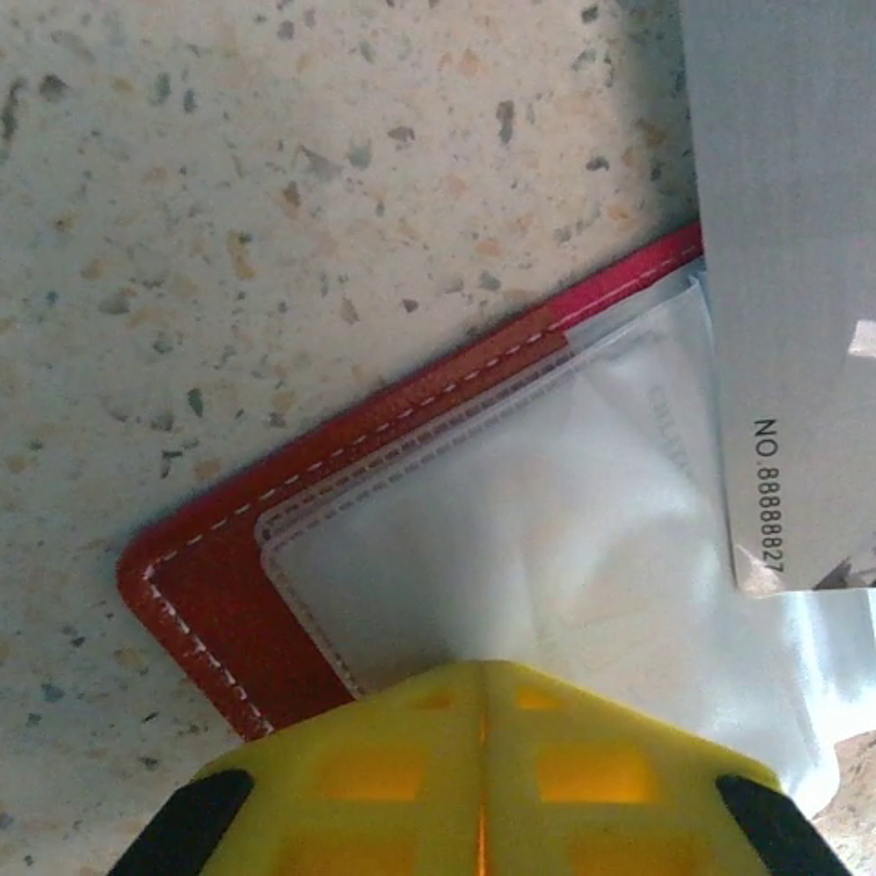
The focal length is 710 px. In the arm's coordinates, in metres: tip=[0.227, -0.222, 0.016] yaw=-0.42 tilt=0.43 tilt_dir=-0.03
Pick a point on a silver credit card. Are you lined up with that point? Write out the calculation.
Silver credit card: pixel (875, 274)
Where the gripper would land: (460, 664)
Error right in the picture ≈ 0.045 m
Error up in the picture ≈ 0.054 m
Picture right, in the arm's axes = (cos(yaw), sin(yaw)) = (cos(-0.42), sin(-0.42)) = (0.913, -0.408)
Picture up, in the arm's axes = (-sin(yaw), cos(yaw)) = (0.408, 0.913)
Move = error right × picture right + error up × picture up = 0.045 × (0.913, -0.408) + 0.054 × (0.408, 0.913) = (0.063, 0.031) m
Goal = tip + move = (0.227, -0.222) + (0.063, 0.031) = (0.290, -0.191) m
Length of the move = √(0.063² + 0.031²) = 0.070 m
Lined up (within 0.02 m)? 0.070 ≥ 0.02, so no
